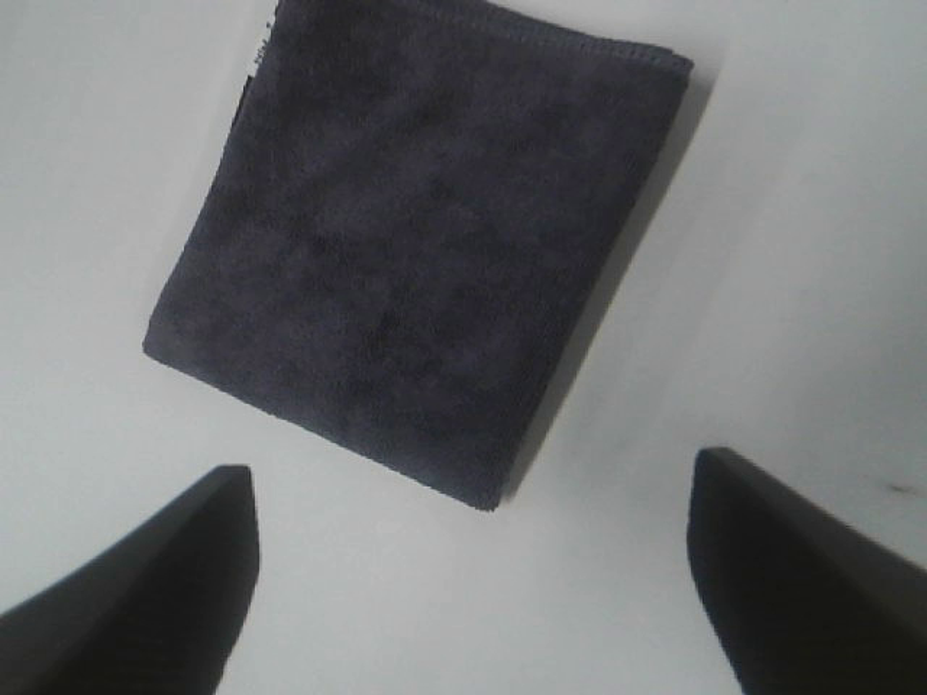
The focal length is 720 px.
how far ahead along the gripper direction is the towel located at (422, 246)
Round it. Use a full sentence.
The towel located at (422, 246) lies ahead of the gripper tips, along the gripper axis, by 5 inches.

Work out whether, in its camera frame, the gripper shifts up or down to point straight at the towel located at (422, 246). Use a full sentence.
For the fingers to point right at the towel located at (422, 246), the wrist-cam view says move up.

